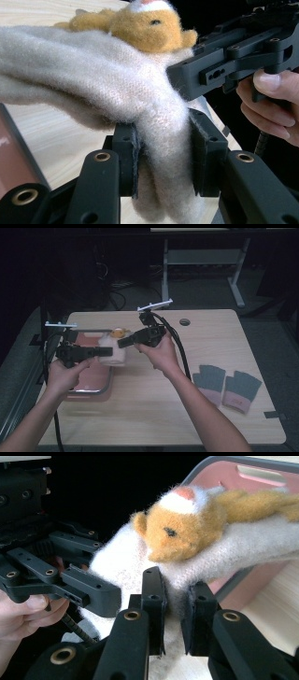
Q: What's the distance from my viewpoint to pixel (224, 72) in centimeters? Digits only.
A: 12.8
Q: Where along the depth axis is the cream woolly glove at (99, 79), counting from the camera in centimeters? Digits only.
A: 8.0
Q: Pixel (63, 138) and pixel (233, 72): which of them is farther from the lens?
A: pixel (63, 138)
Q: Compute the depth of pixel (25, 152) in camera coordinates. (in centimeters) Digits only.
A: 16.9
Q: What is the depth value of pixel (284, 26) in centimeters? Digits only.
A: 13.4
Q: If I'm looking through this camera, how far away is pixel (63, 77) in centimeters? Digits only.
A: 8.0
